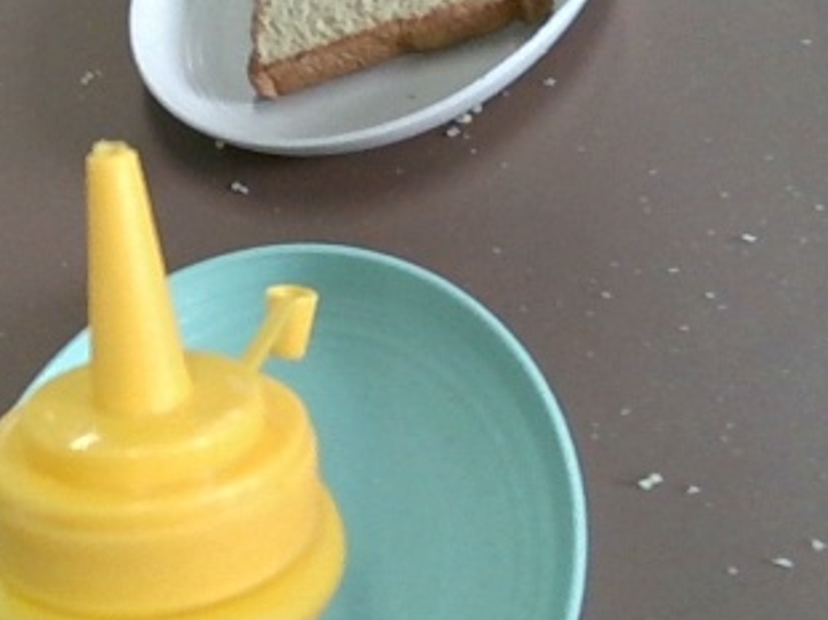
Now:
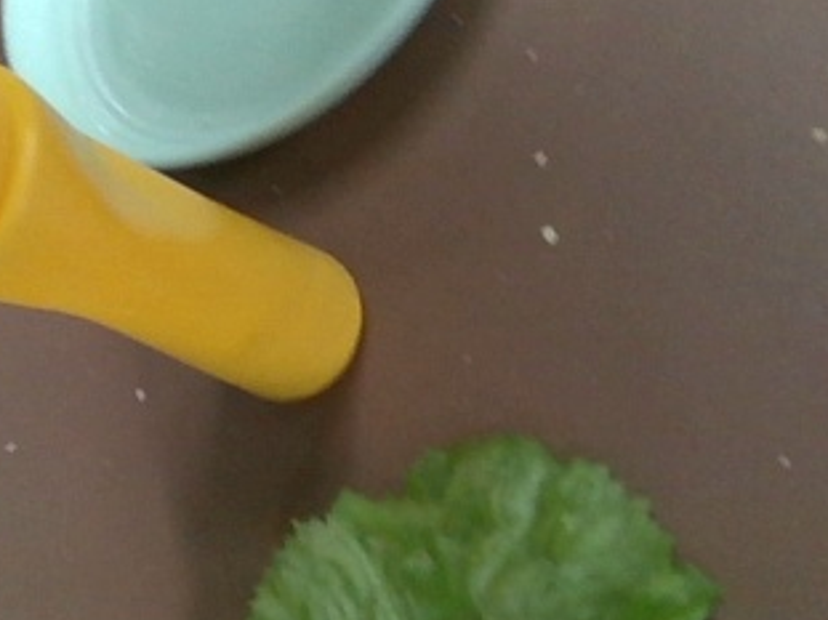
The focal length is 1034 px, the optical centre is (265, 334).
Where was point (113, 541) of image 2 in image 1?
out of view
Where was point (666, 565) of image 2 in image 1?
out of view
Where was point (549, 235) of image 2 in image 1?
out of view
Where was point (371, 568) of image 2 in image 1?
out of view
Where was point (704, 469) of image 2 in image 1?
out of view
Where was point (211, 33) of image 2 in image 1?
out of view
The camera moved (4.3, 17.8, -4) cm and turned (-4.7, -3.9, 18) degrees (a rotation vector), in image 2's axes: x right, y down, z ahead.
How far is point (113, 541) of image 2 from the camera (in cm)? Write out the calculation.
In image 1: out of view, so can't triangulate
Depth by eye ≈ 33.3 cm
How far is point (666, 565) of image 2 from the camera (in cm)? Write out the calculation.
In image 1: out of view, so can't triangulate
Depth by eye ≈ 23.8 cm
